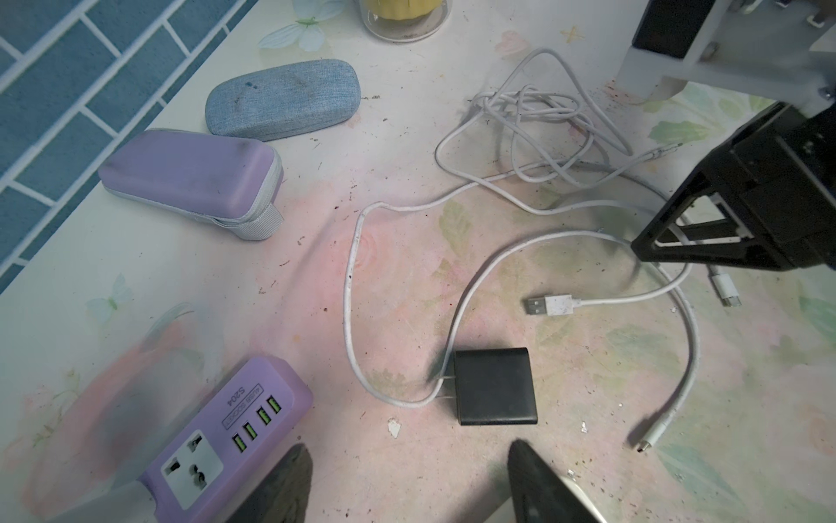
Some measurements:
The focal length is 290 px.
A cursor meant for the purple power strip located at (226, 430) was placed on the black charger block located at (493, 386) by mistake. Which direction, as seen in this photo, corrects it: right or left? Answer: left
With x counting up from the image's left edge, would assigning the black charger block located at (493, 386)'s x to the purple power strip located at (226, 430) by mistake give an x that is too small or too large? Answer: too large
